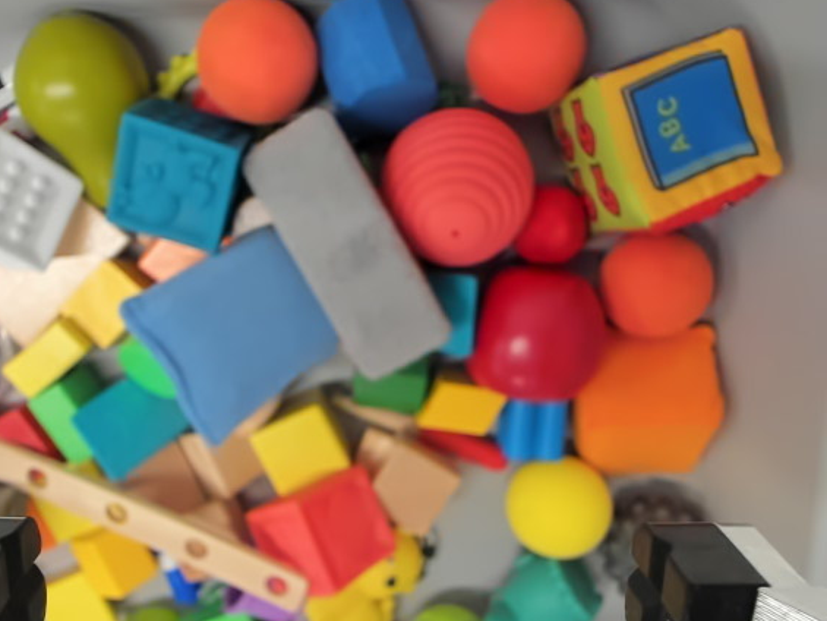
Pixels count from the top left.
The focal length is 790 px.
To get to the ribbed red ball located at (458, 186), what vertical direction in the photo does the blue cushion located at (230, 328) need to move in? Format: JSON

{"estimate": "up"}

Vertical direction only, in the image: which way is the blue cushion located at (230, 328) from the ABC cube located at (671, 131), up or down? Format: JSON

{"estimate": "down"}

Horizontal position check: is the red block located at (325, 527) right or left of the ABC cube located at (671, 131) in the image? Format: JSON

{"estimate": "left"}

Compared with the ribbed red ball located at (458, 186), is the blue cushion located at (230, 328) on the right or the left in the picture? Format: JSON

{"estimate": "left"}

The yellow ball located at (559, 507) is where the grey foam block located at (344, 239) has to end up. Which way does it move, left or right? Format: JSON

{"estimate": "right"}

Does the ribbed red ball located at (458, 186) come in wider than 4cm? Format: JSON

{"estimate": true}

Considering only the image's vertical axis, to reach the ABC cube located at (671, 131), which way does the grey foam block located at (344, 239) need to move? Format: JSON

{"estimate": "up"}

